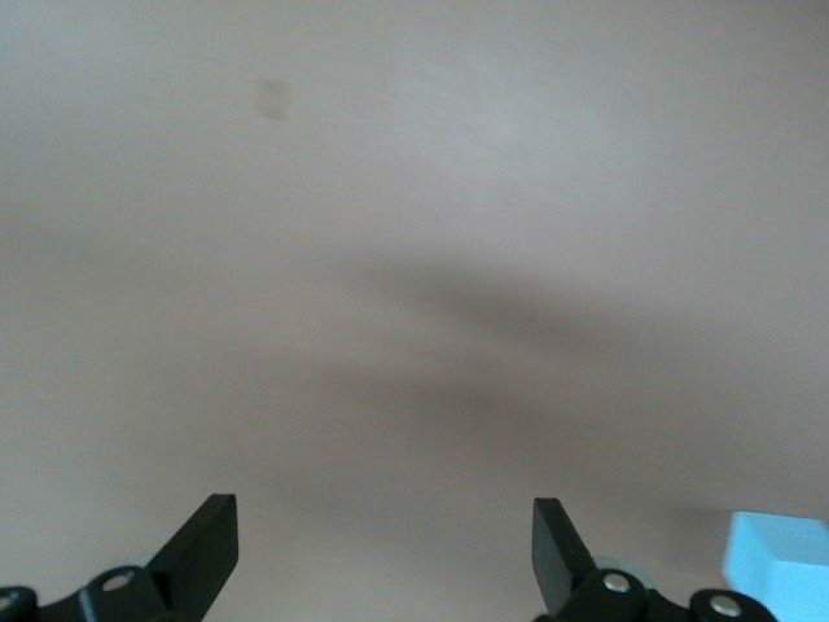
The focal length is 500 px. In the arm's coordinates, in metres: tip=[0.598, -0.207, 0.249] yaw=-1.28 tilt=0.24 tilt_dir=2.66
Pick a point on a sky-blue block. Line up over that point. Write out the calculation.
Sky-blue block: at (775, 563)
Going straight down, the gripper lands at: (457, 316)
Offset right in the image ~ 0.234 m
Offset up in the image ~ -0.164 m
Image right, in the arm's axes = (cos(yaw), sin(yaw)) = (cos(-1.28), sin(-1.28)) = (0.287, -0.958)
Image up, in the arm's axes = (-sin(yaw), cos(yaw)) = (0.958, 0.287)
Move = offset right * image right + offset up * image up = 0.234 * (0.287, -0.958) + (-0.164) * (0.958, 0.287) = (-0.090, -0.271) m
New position = tip + move = (0.598, -0.207) + (-0.090, -0.271) = (0.508, -0.478) m
Distance to move = sqrt((-0.090)**2 + (-0.271)**2) = 0.286 m
Lined up already (within 0.02 m)? 0.286 >= 0.02, so no
